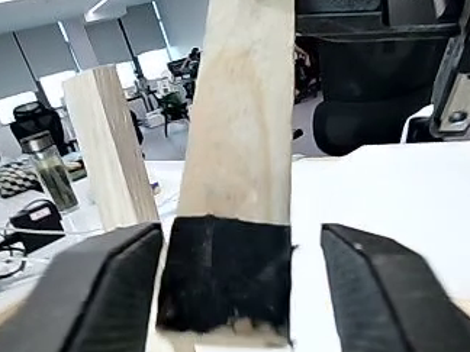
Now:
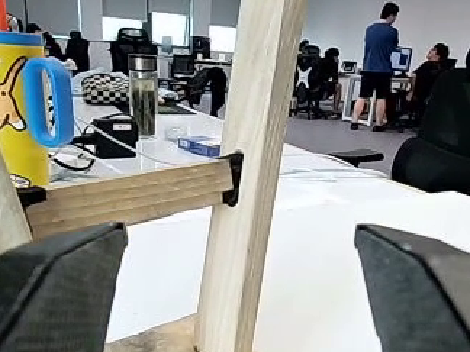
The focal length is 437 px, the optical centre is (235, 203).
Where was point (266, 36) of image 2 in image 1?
[96, 122]
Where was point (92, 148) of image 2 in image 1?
[20, 245]
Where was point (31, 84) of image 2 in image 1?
out of view
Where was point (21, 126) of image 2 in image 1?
out of view
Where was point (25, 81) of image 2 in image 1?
out of view
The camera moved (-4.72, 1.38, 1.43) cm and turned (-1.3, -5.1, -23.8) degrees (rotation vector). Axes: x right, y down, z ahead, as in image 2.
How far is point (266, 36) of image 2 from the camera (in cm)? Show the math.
Match in image 1: (96, 122)
Lens distortion: small
Without the rotation = (96, 122) rotated by (1.3, 5.1, 23.8) degrees = (181, 73)
Shift in x = 181 - 266 = -85 px
Pixels from centre = 181 - 235 = -54 px
Depth = (focal length × move right - pixels from centre × move ahead) / shift = (437 × (-4.72) - (-54) × 1.43) / (-85) = (-2062.64 - (-77.22)) / (-85) = -1985.42 / (-85) = 23.4 cm
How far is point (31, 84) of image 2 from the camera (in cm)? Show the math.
Match in image 1: out of view, so can't triangulate
Depth by eye ≈ 49.8 cm
